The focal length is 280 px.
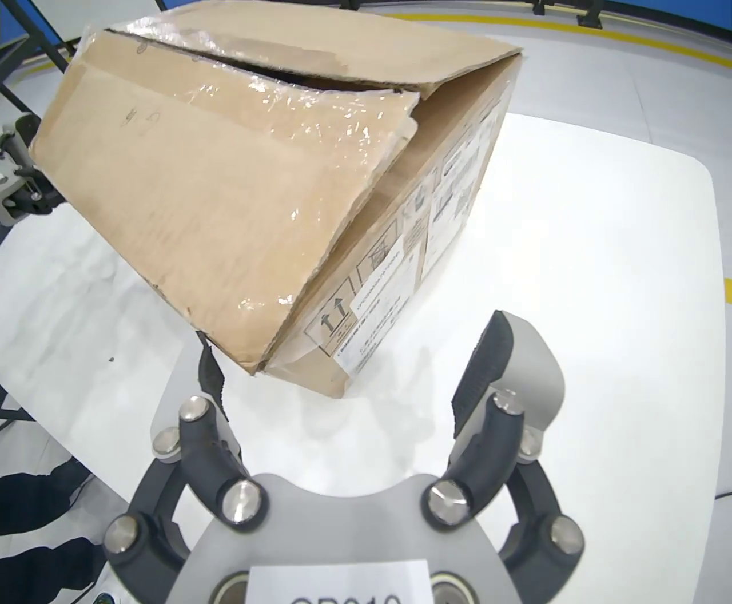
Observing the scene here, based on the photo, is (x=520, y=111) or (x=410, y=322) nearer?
(x=410, y=322)

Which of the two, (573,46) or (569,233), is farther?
(573,46)

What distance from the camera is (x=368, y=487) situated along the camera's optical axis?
9.12 inches

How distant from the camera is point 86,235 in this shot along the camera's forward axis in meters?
0.396

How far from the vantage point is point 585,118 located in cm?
112.7

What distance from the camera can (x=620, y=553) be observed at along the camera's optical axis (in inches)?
7.23

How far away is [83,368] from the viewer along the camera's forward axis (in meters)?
0.311

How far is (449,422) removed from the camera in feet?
0.775

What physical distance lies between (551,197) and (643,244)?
103 mm

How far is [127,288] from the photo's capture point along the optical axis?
34.4 centimetres

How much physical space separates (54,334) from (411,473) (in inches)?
17.90

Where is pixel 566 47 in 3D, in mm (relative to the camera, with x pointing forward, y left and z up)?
(1324, -1173, 1443)

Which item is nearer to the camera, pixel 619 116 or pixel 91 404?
pixel 91 404

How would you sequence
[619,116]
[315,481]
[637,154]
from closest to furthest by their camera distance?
[315,481], [637,154], [619,116]

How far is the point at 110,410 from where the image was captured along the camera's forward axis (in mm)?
289

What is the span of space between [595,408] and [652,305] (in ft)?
0.399

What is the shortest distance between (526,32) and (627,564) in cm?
231.3

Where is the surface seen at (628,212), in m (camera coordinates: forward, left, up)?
(0.277, -0.300, 0.105)

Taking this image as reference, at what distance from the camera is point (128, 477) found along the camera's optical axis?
26.2 centimetres

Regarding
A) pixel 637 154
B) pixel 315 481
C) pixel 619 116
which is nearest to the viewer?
pixel 315 481

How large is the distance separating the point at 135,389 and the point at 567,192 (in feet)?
1.732

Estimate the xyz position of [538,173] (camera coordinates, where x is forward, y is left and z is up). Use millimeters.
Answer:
(311, -218, 160)

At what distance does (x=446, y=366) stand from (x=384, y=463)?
3.89 inches
